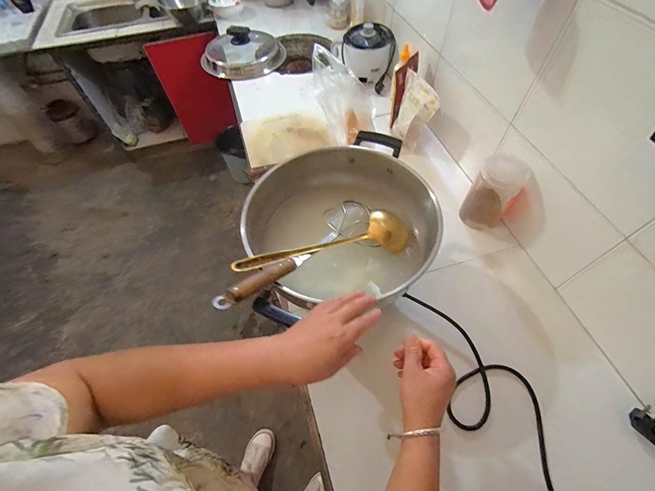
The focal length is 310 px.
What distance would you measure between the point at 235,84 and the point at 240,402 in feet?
4.20

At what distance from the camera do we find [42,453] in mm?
212

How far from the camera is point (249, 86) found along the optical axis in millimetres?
1188

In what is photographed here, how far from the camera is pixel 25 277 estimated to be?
1.64m

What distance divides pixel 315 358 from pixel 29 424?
0.25m

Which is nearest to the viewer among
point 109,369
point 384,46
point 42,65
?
point 109,369

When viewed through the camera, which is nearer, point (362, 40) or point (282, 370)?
point (282, 370)

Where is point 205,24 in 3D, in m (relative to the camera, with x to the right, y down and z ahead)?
(-0.609, -1.110, 1.541)

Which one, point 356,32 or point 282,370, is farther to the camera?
point 356,32

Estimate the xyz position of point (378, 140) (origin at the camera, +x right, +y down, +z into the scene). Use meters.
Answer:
(0.111, -0.230, 0.670)

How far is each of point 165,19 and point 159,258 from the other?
3.909 ft

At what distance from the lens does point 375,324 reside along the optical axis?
2.199 feet

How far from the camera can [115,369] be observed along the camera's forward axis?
1.069ft

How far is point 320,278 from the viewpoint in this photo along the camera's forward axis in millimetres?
617

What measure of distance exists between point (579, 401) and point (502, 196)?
45.7cm

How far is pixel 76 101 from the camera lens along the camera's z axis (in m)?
1.90

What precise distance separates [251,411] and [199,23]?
183.6cm

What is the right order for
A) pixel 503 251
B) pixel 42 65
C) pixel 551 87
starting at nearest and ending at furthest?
pixel 551 87 < pixel 503 251 < pixel 42 65

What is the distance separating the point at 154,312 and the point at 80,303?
389 millimetres

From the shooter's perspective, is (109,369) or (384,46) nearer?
(109,369)

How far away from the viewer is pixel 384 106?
1137mm

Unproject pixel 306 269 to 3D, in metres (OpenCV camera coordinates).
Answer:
(-0.042, 0.047, 0.611)

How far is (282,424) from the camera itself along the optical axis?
1.24 meters
